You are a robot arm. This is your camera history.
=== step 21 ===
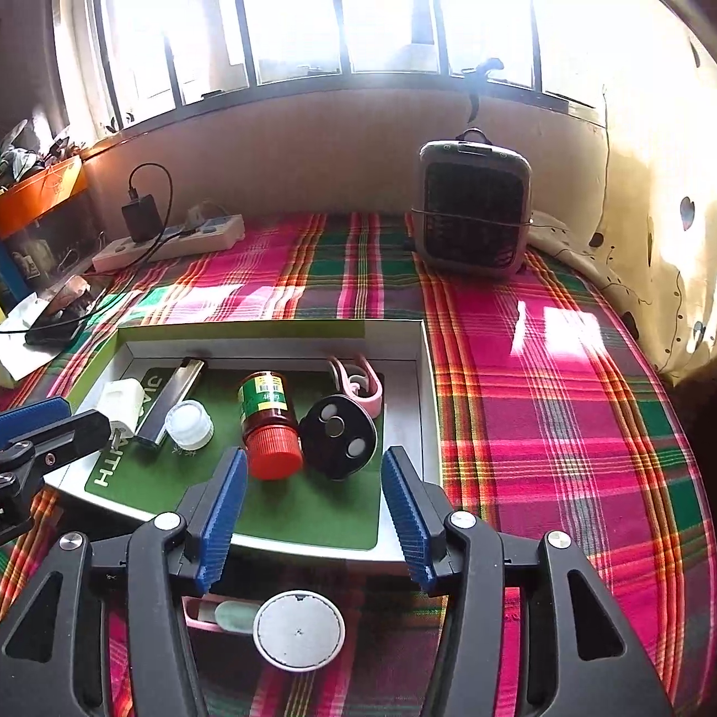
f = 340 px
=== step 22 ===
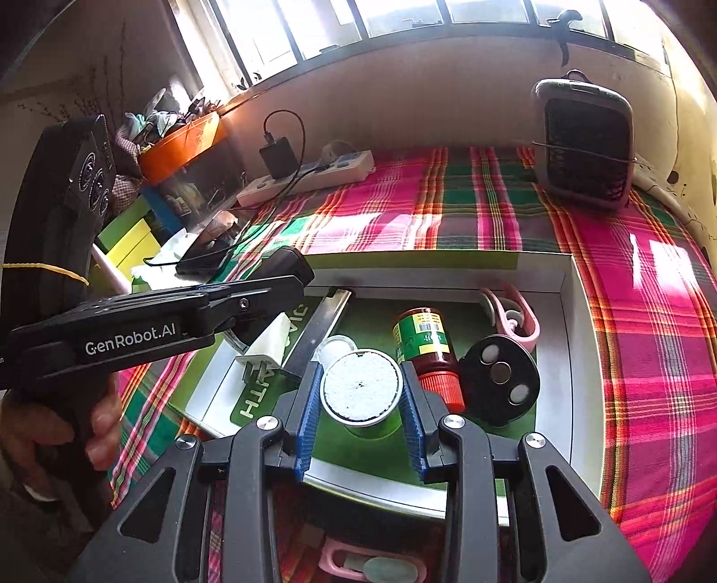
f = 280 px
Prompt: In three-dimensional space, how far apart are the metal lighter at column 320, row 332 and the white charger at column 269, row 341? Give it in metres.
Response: 0.036 m

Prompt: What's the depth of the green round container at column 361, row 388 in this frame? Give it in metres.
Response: 0.107 m

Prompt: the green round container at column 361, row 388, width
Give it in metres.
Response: 0.034 m

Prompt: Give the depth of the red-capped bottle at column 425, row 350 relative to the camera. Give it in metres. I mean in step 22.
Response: 0.129 m

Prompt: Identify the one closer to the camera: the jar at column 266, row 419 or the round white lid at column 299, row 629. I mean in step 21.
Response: the round white lid

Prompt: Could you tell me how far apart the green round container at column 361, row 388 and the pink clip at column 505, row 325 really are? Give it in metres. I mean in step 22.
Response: 0.088 m

